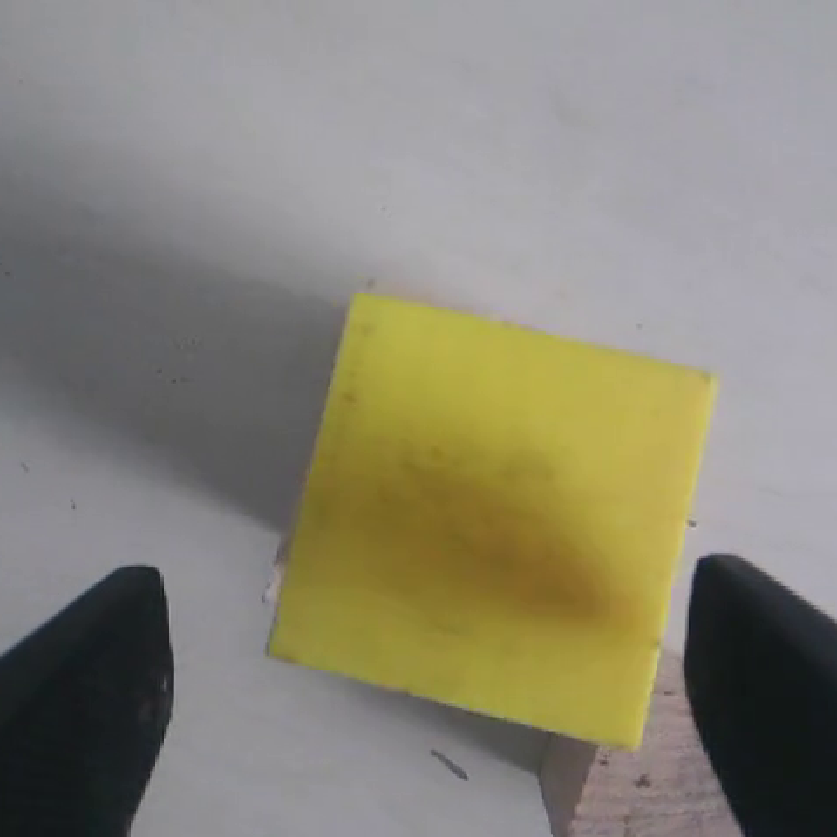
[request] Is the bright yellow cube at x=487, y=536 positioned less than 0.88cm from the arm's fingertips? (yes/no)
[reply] no
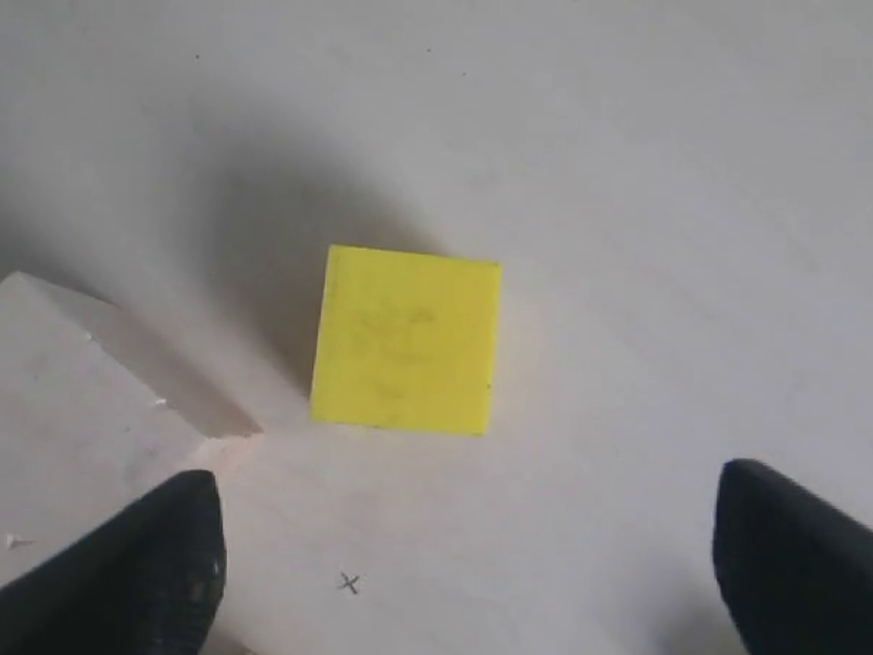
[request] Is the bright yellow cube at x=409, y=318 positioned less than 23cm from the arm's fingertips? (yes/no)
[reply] yes
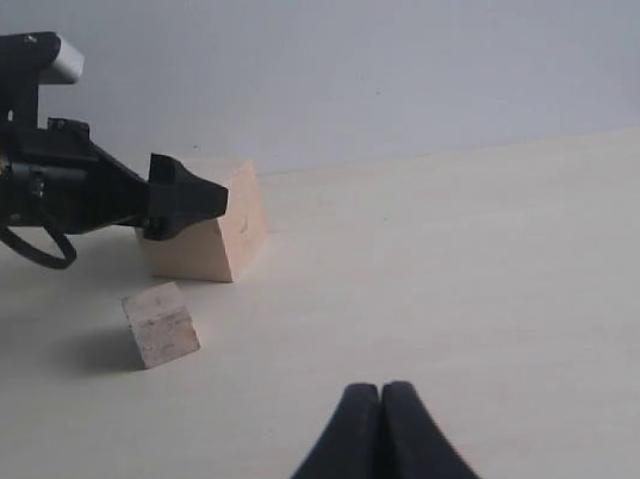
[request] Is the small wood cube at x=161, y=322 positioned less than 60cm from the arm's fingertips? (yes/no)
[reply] yes
